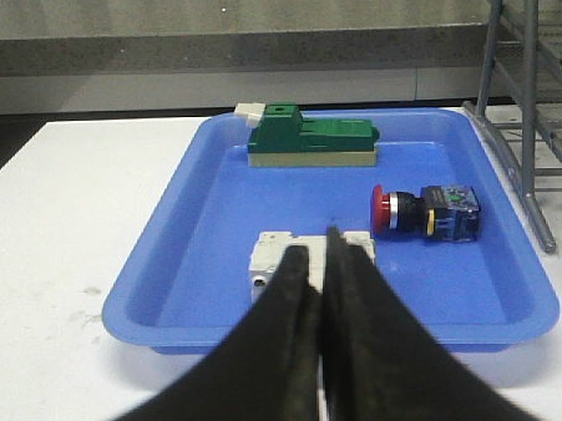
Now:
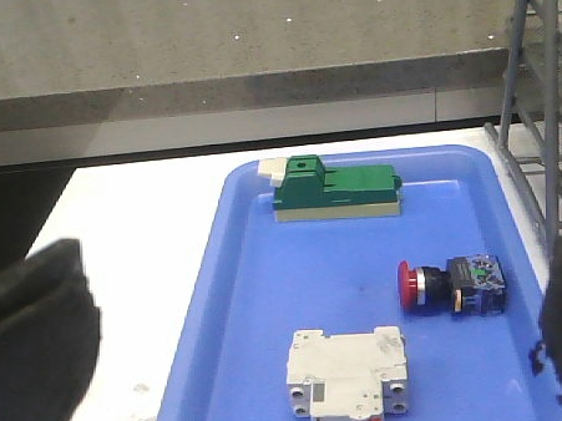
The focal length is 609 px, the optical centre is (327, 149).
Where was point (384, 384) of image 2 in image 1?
hidden
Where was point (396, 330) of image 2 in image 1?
[367, 234]
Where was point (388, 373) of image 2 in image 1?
hidden
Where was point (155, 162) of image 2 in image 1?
[129, 120]
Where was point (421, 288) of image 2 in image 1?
[394, 211]
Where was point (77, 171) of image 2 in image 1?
[49, 123]
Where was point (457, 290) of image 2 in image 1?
[430, 211]
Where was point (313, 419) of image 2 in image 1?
hidden
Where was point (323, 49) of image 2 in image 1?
[308, 19]
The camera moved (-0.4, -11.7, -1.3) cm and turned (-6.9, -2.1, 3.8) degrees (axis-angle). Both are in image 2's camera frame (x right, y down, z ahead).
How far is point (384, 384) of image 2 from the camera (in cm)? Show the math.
Match in image 1: hidden, so can't triangulate
Depth by eye ≈ 37.9 cm
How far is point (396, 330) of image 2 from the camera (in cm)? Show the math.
Match in image 1: (367, 234)
Lens distortion: small
With the camera's turn undone = (367, 234) rotated by (6.9, 2.1, -3.8) degrees = (392, 157)
Shift in y = 157 − 330 = -173 px
Pixels from centre = 157 − 149 = 8 px
Depth = (focal length × move down − pixels from centre × move ahead) ÷ shift = (609 × (-11.7) − 8 × (-1.3)) ÷ (-173) = (-7125.3 − (-10.4)) ÷ (-173) = -7114.9 ÷ (-173) = 41.1 cm
